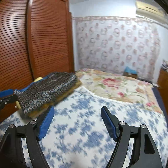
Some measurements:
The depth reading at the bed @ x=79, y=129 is 22.3 centimetres.
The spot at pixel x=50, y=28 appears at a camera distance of 78.0 centimetres.
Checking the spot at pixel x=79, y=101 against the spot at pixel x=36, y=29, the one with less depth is the spot at pixel x=79, y=101.
